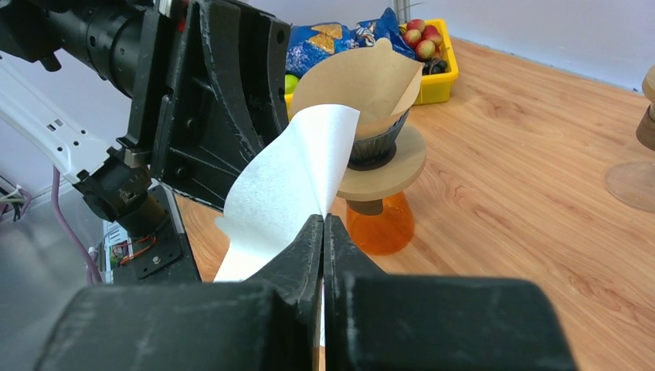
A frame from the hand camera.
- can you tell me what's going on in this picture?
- a dark gripper is holding a white sheet that looks like paper near a second robot arm, with a brown paper filter in a dark dripper over an orange vessel on a wooden table, and a yellow basket of fruit and blue bags behind.
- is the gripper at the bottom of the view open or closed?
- it looks closed, with its tips together on something white and thin.
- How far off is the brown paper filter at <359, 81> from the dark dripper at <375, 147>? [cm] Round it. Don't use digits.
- Seven centimetres.
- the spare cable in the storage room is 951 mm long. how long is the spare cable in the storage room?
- it's 951 mm long.
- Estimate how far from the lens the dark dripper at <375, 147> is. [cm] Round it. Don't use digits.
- Thirty-one centimetres.
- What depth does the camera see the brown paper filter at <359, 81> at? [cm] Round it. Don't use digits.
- Thirty-two centimetres.
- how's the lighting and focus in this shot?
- it's brightly lit and mostly clear, though the nearest part of the gripper is blurry.
